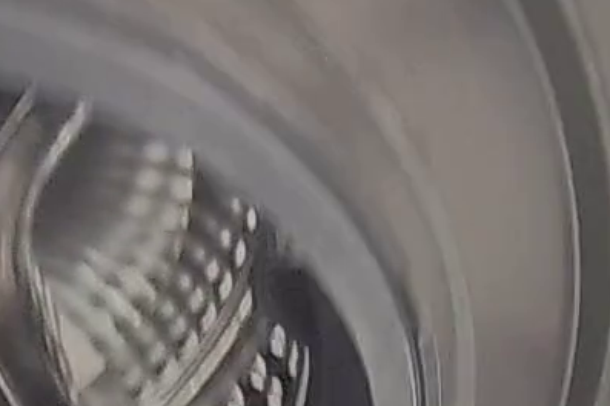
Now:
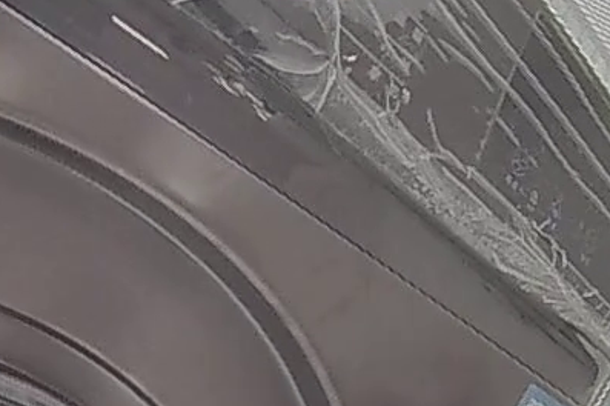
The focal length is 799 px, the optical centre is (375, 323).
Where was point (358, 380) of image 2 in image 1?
out of view
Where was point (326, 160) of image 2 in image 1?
out of view
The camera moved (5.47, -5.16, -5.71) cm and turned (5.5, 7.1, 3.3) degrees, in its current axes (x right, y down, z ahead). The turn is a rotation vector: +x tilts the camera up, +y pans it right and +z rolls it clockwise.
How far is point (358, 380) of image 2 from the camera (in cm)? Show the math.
Same point in image 1: out of view, so can't triangulate
Depth: about 29.7 cm
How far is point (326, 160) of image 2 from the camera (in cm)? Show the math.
Same point in image 1: out of view, so can't triangulate
Depth: about 24.7 cm
